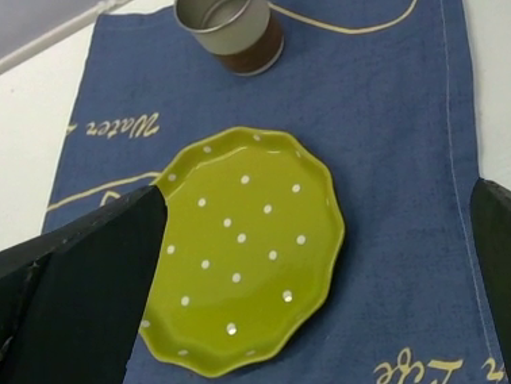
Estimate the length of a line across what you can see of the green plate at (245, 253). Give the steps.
Actual size ≈ 18.7 cm
Edges: (232, 370), (257, 130)
Size in pixels = √((257 - 232)² + (370 - 130)²) = 241 px
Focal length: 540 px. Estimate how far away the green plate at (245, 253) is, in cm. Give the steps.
Distance = focal length × actual size / size in pixels = 540 × 18.7 / 241 = 41.9 cm
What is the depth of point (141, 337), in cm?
42.2
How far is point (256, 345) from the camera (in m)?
0.384
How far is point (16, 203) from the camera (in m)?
0.547
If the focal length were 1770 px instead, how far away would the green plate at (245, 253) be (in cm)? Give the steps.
Distance = focal length × actual size / size in pixels = 1770 × 18.7 / 241 = 137.3 cm
